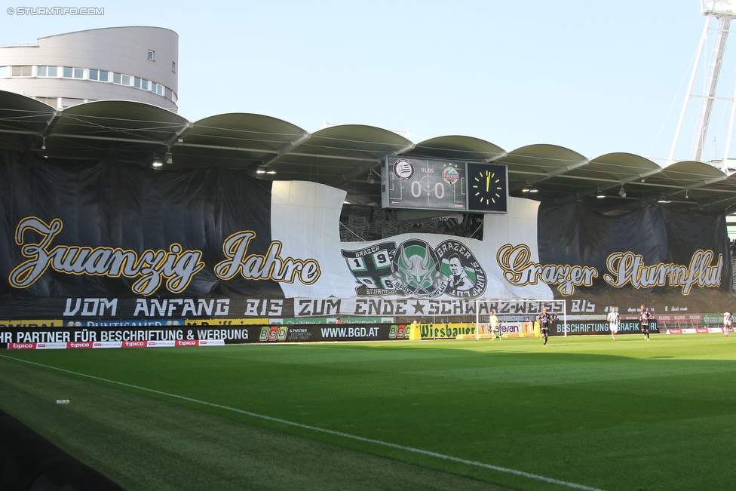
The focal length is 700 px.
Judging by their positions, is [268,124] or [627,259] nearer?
[268,124]

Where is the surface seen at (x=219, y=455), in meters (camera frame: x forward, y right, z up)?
(7.25, -1.52, -2.16)

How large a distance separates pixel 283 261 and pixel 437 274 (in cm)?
1147

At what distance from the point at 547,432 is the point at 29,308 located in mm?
35008

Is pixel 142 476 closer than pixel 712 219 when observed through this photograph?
Yes

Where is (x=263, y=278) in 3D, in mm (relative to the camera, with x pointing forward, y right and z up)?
(44469, -6591, -2094)

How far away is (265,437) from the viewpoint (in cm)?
829

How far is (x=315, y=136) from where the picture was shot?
41.3 m

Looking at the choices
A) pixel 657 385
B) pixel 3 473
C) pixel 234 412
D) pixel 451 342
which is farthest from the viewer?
pixel 451 342

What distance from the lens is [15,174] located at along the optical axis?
39.2 meters

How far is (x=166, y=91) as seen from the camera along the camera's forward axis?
236 ft

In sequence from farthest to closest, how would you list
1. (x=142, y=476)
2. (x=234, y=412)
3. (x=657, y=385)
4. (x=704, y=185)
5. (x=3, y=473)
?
(x=704, y=185)
(x=657, y=385)
(x=234, y=412)
(x=142, y=476)
(x=3, y=473)

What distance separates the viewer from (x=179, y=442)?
7961mm

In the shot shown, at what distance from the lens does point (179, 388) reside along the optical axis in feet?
44.7

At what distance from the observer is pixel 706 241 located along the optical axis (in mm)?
58781

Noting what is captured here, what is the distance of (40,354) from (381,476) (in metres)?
22.2

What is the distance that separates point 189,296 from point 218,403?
104 ft

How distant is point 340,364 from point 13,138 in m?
30.4

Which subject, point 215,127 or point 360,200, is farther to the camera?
point 360,200

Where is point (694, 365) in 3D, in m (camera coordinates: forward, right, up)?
(17.17, 7.97, -2.92)

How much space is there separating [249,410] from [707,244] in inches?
2245

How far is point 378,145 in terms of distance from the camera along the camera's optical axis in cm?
4384

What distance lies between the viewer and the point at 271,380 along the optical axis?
15.1m
